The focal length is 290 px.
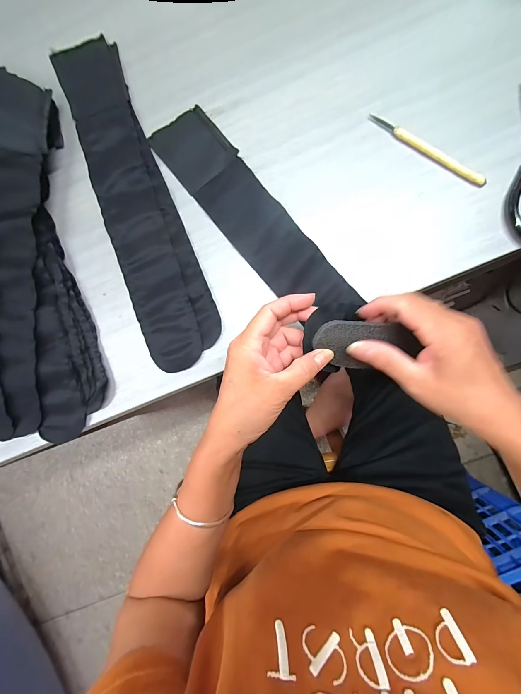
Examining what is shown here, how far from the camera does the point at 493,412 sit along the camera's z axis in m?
0.217

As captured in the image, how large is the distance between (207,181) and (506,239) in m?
0.342

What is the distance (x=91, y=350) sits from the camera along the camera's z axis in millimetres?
349

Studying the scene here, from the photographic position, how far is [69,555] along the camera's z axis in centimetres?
105.6

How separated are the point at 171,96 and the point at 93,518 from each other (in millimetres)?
1303

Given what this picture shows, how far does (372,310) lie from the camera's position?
0.263 meters

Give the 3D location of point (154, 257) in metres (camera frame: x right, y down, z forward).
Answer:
(-0.125, -0.106, 0.344)

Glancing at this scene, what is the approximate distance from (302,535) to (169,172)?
445 millimetres

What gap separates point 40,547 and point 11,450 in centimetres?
100.1

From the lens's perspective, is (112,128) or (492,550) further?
(492,550)

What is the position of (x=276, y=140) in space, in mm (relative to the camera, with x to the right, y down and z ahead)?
(19, -247, 348)

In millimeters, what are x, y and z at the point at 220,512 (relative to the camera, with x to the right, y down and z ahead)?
(-39, 161, 283)

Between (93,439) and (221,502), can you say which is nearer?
(221,502)

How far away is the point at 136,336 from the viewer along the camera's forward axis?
1.142 feet

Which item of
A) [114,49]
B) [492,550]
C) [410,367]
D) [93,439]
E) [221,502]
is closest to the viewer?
[410,367]

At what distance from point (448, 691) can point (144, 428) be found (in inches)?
41.28

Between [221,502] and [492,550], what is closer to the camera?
[221,502]

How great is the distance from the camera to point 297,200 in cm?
34.1

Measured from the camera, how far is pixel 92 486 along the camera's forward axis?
1.077m

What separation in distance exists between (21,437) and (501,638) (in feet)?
1.573

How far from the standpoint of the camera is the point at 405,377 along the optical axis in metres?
0.242

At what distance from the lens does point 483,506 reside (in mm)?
809

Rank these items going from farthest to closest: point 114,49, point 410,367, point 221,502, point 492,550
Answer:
1. point 492,550
2. point 114,49
3. point 221,502
4. point 410,367
